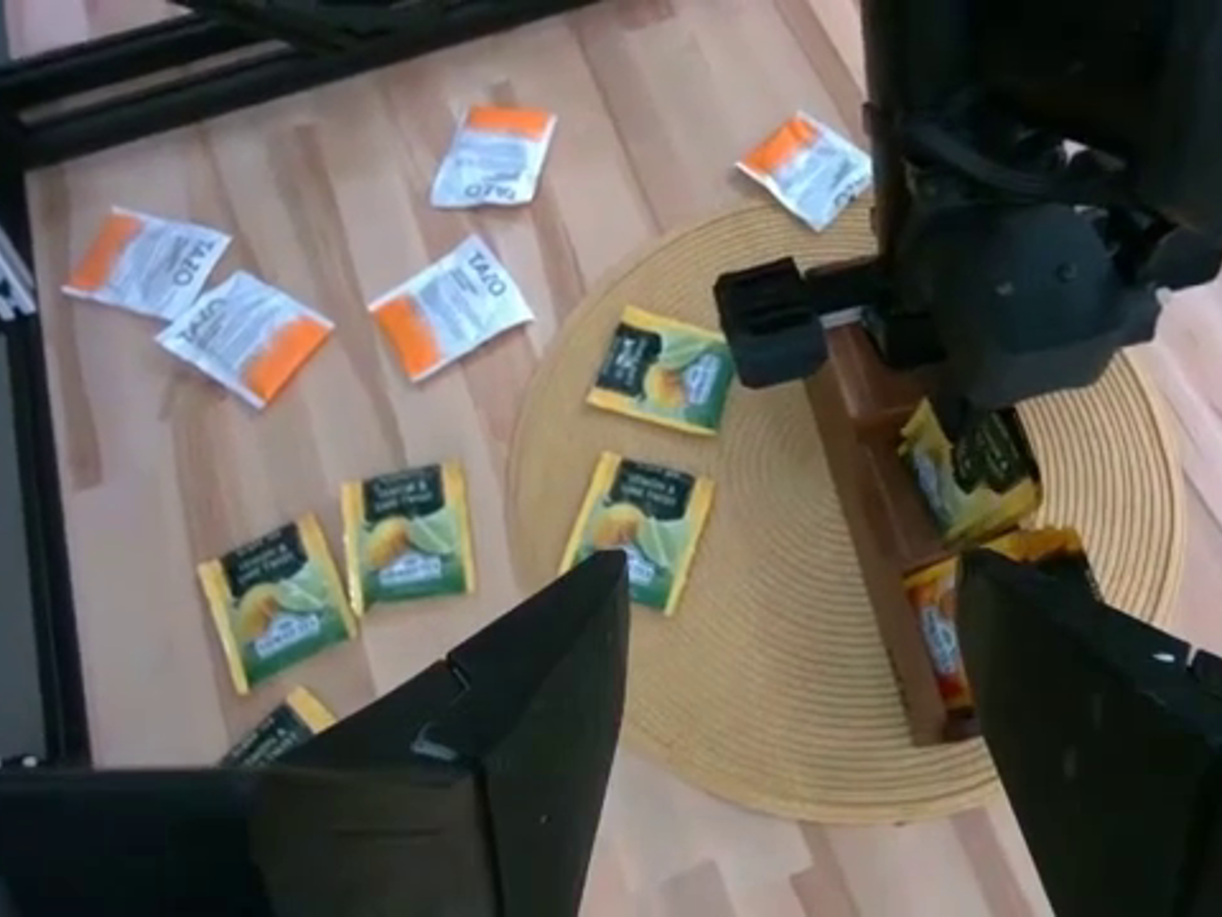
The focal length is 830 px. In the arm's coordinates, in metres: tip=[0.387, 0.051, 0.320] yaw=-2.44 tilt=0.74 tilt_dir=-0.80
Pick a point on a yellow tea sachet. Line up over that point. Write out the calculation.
Yellow tea sachet: pixel (647, 500)
Spot straight below the gripper: (794, 732)
Error right in the picture ≈ -0.076 m
Error up in the picture ≈ 0.119 m
Picture right, in the arm's axes = (cos(yaw), sin(yaw)) = (cos(-2.44), sin(-2.44)) = (-0.764, -0.645)
Picture up, in the arm's axes = (-sin(yaw), cos(yaw)) = (0.645, -0.764)
Move = error right × picture right + error up × picture up = -0.076 × (-0.764, -0.645) + 0.119 × (0.645, -0.764) = (0.135, -0.042) m
Goal = tip + move = (0.387, 0.051) + (0.135, -0.042) = (0.522, 0.009) m
Distance to move = √(0.135² + (-0.042)²) = 0.141 m
Lined up before moving (within 0.02 m)? 0.141 ≥ 0.02, so no
